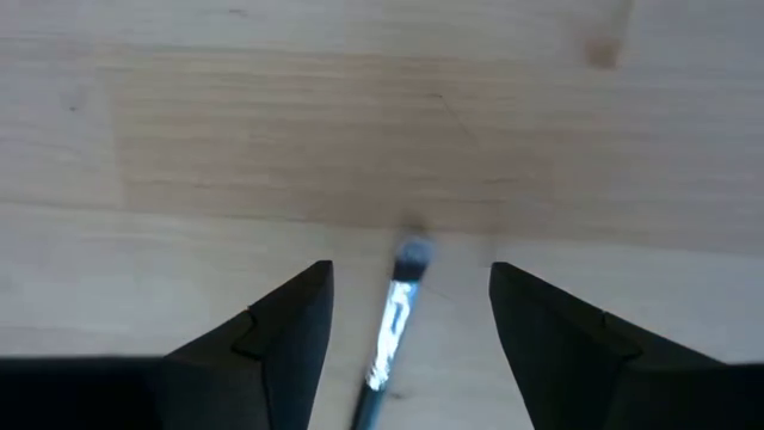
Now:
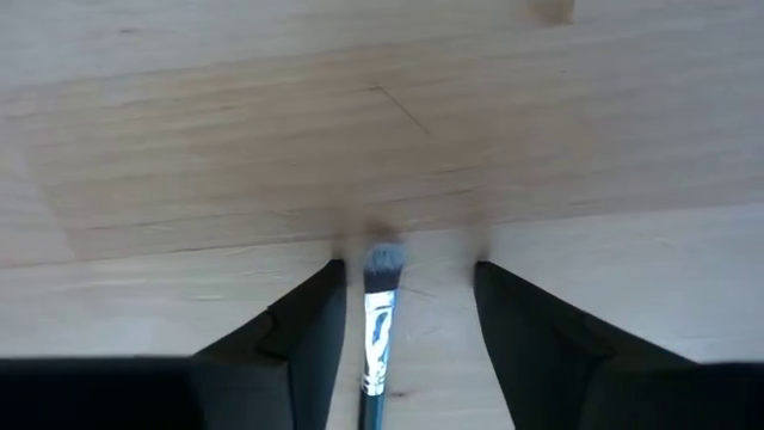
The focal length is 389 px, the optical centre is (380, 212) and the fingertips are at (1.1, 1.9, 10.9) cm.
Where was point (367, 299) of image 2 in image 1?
[391, 287]
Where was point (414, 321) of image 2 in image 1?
[428, 319]
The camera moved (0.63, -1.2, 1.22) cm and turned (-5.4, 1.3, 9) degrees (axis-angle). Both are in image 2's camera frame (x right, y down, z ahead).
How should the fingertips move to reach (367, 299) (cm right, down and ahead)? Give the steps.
Match in image 1: (391, 287)
Lens distortion: small
Corrected for the turn = (391, 287) rotated by (5.4, -1.3, -9) degrees = (391, 248)
Parallax in y = 248 − 299 = -51 px
Pixels from centre = 248 − 212 = 36 px
Depth = (focal length × move down − pixels from centre × move ahead) / parallax = (389 × (-1.2) − 36 × 1.22) / (-51) = (-466.8 − 43.92) / (-51) = -510.72 / (-51) = 10.0 cm
Right of the camera = (x − centre x) × depth / focal length = (367 − 380) × 10.0 / 389 = -0.3 cm
Down from the camera = (y − centre y) × depth / focal length = (299 − 212) × 10.0 / 389 = 2.2 cm
From the fingertips = (right, down, depth) − fingertips = (-0.3, 2.2, 10.0) − (1.1, 1.9, 10.9) = (-1.4, 0.3, -0.9) cm
Would the fingertips close on that exact spot? yes
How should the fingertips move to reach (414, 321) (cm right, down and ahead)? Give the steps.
Match in image 1: (428, 319)
Lens distortion: small
Corrected for the turn = (428, 319) rotated by (5.4, -1.3, -9) degrees = (431, 272)
Parallax in y = 272 − 321 = -49 px
Pixels from centre = 272 − 212 = 60 px
Depth = (focal length × move down − pixels from centre × move ahead) / parallax = (389 × (-1.2) − 60 × 1.22) / (-49) = (-466.8 − 73.2) / (-49) = -540 / (-49) = 11.0 cm
Right of the camera = (x − centre x) × depth / focal length = (414 − 380) × 11.0 / 389 = 1.0 cm
Down from the camera = (y − centre y) × depth / focal length = (321 − 212) × 11.0 / 389 = 3.1 cm
From the fingertips = (right, down, depth) − fingertips = (1.0, 3.1, 11.0) − (1.1, 1.9, 10.9) = (-0.1, 1.2, 0.1) cm
Would the fingertips close on that exact spot? maybe
